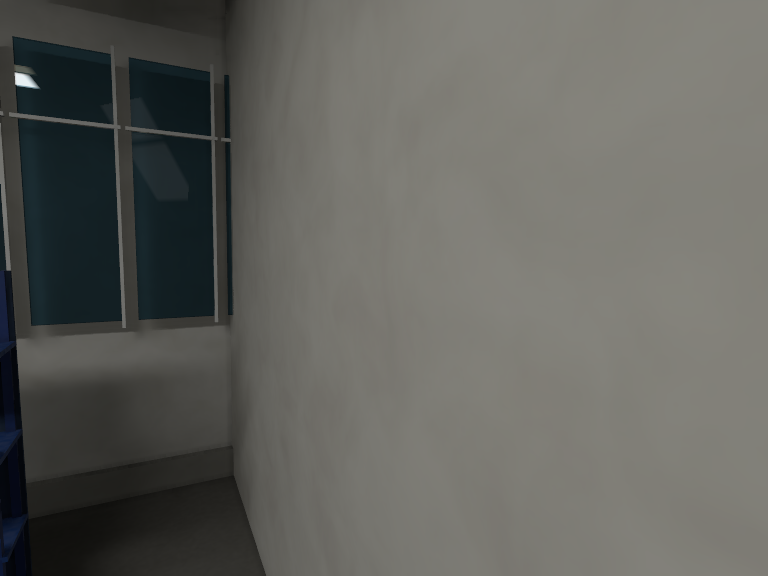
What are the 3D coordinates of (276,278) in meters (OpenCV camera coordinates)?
(-0.557, -0.049, 2.281)

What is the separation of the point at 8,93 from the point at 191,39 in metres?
1.296

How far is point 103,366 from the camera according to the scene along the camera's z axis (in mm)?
3409

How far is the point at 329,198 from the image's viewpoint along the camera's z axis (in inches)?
61.17

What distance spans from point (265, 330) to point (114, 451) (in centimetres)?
203.6

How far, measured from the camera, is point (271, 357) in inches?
95.99

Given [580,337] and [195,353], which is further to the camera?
[195,353]

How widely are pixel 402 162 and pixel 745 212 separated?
74.9 cm

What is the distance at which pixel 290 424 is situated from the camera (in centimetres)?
211.9

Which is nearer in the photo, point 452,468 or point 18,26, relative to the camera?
point 452,468

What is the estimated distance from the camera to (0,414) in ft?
7.471

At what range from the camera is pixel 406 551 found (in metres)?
1.132

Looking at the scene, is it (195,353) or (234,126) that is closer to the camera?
(234,126)

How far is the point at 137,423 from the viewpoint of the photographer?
356.1 cm

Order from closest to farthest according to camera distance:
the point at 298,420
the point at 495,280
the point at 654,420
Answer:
the point at 654,420 < the point at 495,280 < the point at 298,420

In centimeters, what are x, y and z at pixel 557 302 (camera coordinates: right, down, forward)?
(26.8, 2.2, 68.0)

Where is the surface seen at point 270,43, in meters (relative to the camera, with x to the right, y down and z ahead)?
(-0.578, -1.246, 2.246)

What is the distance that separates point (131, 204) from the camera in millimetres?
3378

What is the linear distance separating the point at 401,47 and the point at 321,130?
1.948 ft

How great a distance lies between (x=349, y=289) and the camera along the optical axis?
1.416 metres

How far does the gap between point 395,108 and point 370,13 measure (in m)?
0.334

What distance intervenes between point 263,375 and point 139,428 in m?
1.681

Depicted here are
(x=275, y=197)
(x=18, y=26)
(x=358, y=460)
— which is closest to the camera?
(x=358, y=460)
